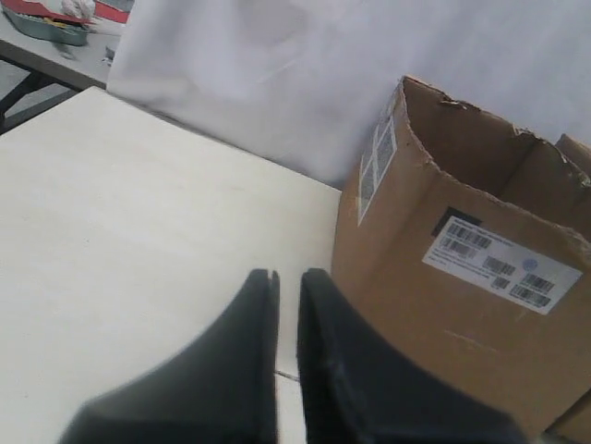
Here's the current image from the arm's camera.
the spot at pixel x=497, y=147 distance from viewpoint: 0.63 m
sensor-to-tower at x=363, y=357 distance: not visible
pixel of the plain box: x=442, y=305
